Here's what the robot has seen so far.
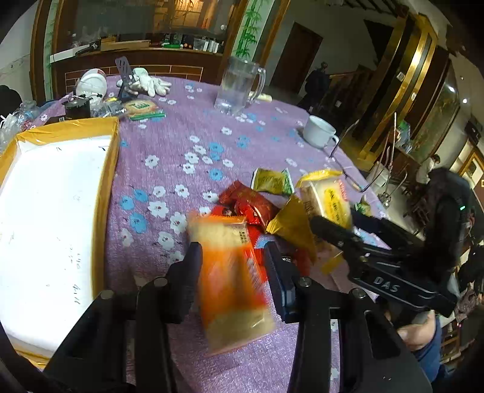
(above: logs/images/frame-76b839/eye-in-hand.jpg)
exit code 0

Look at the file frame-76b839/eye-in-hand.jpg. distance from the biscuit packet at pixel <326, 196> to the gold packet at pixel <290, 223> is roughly sixty-two millimetres
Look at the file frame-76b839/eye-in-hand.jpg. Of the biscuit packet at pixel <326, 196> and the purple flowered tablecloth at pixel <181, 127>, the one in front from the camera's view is the biscuit packet.
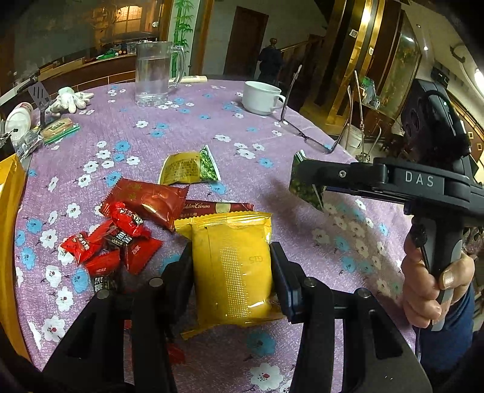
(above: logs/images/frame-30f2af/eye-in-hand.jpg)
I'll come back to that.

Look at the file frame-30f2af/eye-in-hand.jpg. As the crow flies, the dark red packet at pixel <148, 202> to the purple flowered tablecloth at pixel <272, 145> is two hundred twenty-eight millimetres.
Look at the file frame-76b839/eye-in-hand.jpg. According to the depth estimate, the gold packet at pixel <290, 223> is two hundred seventeen millimetres from the camera.
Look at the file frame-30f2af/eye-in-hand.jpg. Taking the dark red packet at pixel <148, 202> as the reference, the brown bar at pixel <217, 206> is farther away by twenty-nine millimetres.
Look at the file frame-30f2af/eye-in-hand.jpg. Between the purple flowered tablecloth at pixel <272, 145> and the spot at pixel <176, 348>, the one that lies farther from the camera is the purple flowered tablecloth at pixel <272, 145>.
